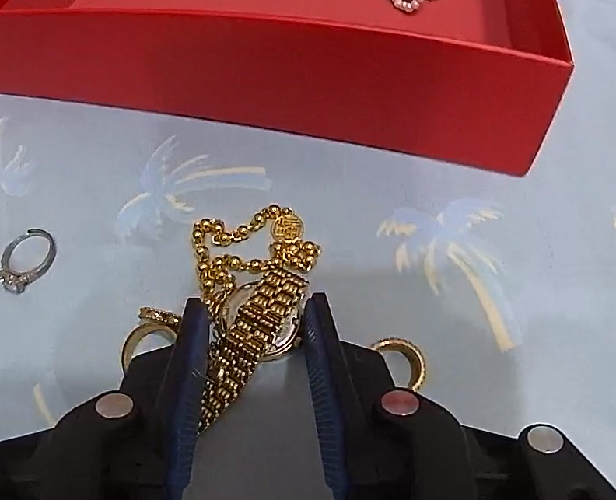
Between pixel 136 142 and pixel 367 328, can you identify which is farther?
pixel 136 142

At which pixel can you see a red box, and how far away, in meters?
(256, 78), 0.144 meters

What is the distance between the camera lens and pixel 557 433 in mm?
72

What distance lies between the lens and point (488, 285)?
0.134m

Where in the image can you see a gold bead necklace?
(255, 265)

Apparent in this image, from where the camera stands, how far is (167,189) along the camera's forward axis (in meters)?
0.155

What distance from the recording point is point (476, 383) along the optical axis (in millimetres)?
120

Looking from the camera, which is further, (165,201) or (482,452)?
(165,201)

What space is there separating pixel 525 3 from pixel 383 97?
3.45 inches

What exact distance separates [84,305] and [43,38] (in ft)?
0.337

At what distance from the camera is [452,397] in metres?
0.118

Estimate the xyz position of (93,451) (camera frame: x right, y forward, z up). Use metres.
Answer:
(-0.033, 0.067, -0.033)

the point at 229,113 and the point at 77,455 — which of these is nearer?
the point at 77,455

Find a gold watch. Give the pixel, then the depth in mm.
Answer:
(264, 319), 130 mm

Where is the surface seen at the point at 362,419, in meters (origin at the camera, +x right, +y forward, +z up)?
(0.010, 0.081, -0.030)

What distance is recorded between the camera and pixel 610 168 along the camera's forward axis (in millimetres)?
155

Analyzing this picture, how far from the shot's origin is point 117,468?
67 mm

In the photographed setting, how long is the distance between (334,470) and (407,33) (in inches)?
4.15

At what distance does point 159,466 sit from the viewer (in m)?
0.070

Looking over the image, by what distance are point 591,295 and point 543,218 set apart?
0.100 feet

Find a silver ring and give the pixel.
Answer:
(26, 260)
